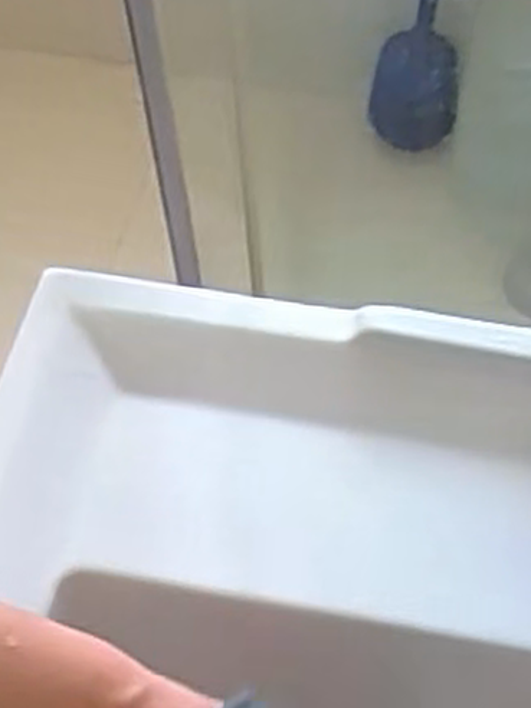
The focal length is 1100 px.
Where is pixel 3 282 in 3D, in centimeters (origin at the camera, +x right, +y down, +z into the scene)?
(-47.3, -13.1, 203.0)

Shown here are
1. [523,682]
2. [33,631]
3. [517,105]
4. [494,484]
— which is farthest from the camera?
[517,105]

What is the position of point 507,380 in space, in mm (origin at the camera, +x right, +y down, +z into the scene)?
(136, 15, 613)

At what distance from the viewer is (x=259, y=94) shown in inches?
72.21

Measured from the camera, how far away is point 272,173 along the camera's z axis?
6.308 ft

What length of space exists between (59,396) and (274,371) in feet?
0.41

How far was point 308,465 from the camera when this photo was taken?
2.110ft

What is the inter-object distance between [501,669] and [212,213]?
4.944 feet

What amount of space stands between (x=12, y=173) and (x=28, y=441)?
1414 mm

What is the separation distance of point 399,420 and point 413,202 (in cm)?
126.1

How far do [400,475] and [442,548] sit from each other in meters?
0.05

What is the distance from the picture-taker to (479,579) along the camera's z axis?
620mm

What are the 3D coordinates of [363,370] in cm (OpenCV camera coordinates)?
(5.7, 0.9, 63.1)

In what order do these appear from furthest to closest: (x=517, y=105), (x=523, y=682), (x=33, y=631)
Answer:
1. (x=517, y=105)
2. (x=523, y=682)
3. (x=33, y=631)

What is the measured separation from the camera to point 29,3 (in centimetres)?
183.8

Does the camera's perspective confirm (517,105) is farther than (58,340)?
Yes

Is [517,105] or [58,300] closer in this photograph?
[58,300]

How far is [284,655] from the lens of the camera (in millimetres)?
596

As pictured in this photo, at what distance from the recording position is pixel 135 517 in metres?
0.66

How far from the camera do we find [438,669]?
1.877 ft

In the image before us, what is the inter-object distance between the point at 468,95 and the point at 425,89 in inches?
2.72

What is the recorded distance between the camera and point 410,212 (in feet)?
6.10

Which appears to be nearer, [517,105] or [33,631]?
[33,631]
